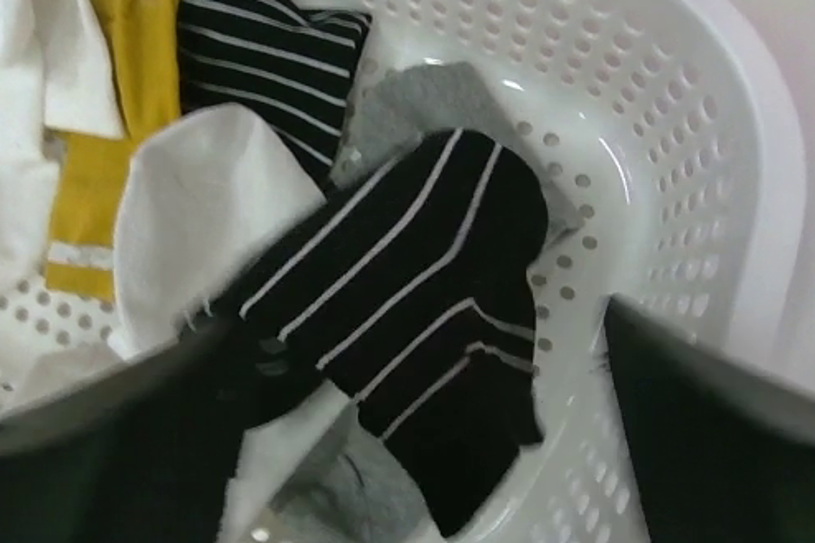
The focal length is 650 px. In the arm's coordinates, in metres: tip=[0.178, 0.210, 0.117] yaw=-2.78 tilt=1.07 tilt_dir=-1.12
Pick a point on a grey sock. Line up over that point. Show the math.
Grey sock: pixel (350, 502)
Where the gripper would land: (474, 324)
Gap right in the image ≈ -0.048 m
Gap up in the image ≈ -0.065 m
Image right, in the arm's axes = (cos(yaw), sin(yaw)) = (cos(-2.78), sin(-2.78)) = (-0.935, -0.354)
Image up, in the arm's axes = (-sin(yaw), cos(yaw)) = (0.354, -0.935)
Move = gap right × image right + gap up × image up = -0.048 × (-0.935, -0.354) + (-0.065) × (0.354, -0.935) = (0.022, 0.078) m
Goal = tip + move = (0.178, 0.210) + (0.022, 0.078) = (0.200, 0.288) m
Distance to move = √(0.022² + 0.078²) = 0.081 m
Lined up before moving (within 0.02 m)? 0.081 ≥ 0.02, so no
